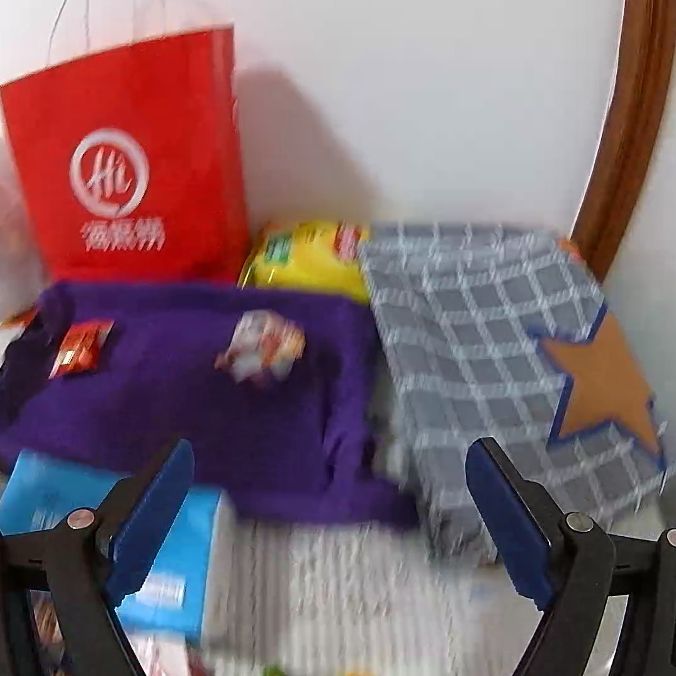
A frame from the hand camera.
### Hit the purple towel at (172, 405) sideways toward the farthest side edge of the frame. Which way is that, right or left? Return JSON.
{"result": "right"}

### Was the camera aimed too far right to have the purple towel at (172, 405) centred? Return JSON.
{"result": "yes"}

### If I drag the small red snack packet at (80, 347) straight toward the panda-print snack packet at (263, 345), which way does it move in the image, left or right? Return JSON.
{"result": "right"}

### Suppose something hits the panda-print snack packet at (263, 345) on the side opposite the small red snack packet at (80, 347). Does the panda-print snack packet at (263, 345) move right or left in the image? Return JSON.
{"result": "left"}

